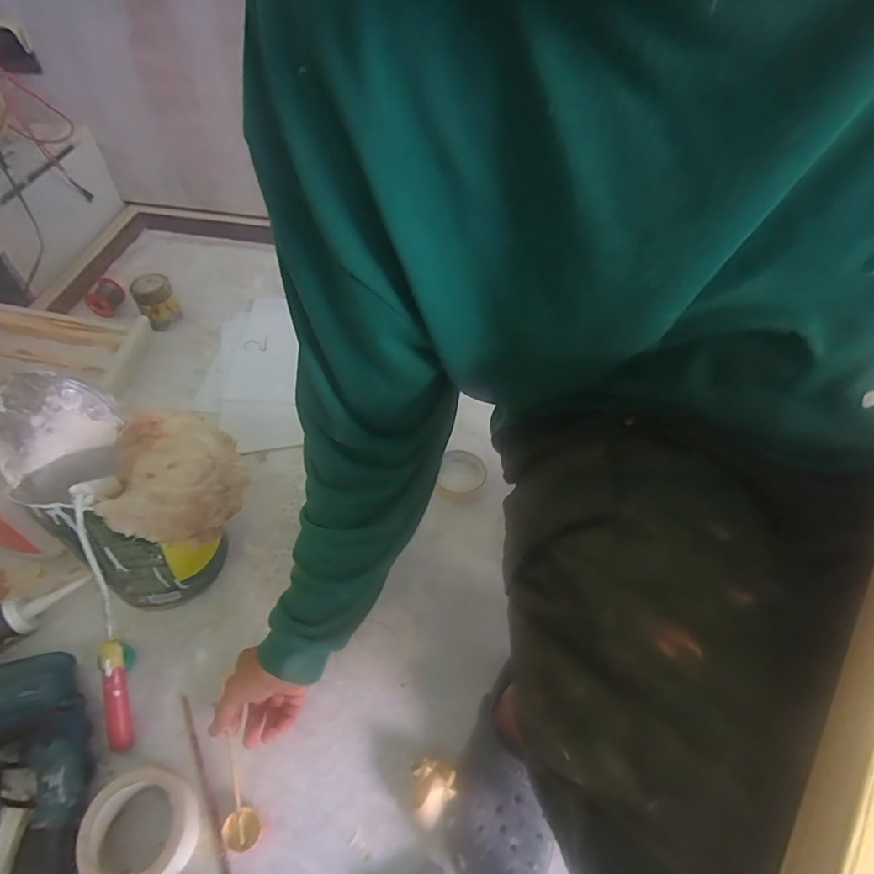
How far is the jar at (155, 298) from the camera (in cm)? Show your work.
Edges: (142, 274), (170, 328)
Physical size ~ 11.3 cm
Apparent size = sqrt((170 - 142)**2 + (328 - 274)**2) = 61 px
Focal length ~ 530 px
Distance = focal length * physical size / apparent size = 530 * 11.3 / 61 = 98.2 cm
